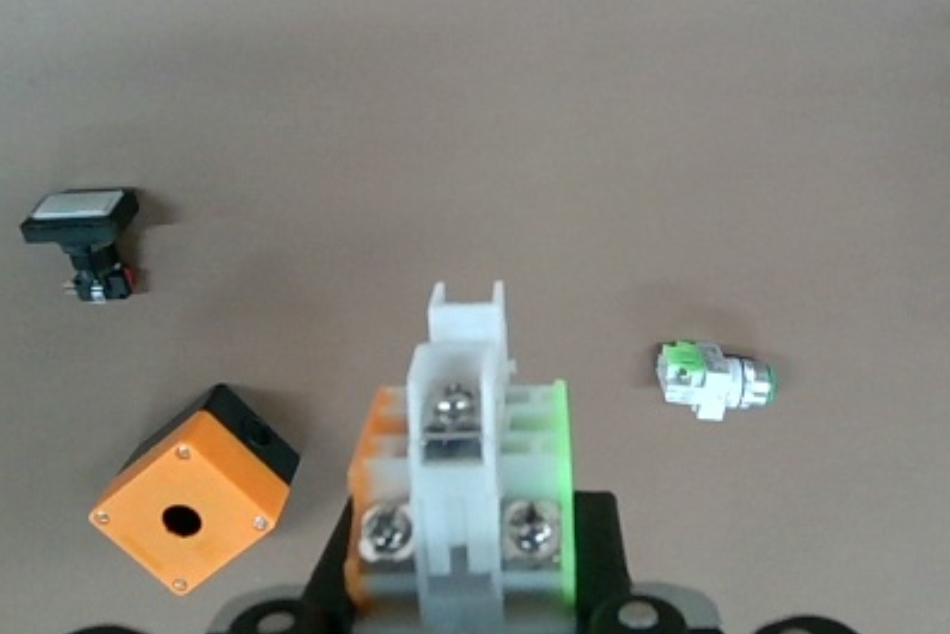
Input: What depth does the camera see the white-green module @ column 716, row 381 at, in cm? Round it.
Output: 51 centimeters.
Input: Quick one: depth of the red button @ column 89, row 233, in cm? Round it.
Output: 48 centimeters.
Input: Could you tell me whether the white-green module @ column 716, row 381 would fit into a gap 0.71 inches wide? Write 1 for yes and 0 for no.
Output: 0
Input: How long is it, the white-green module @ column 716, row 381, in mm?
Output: 70 millimeters.
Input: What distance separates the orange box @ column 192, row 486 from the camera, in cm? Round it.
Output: 50 centimeters.
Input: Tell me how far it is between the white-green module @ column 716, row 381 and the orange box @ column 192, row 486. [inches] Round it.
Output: 11 inches.
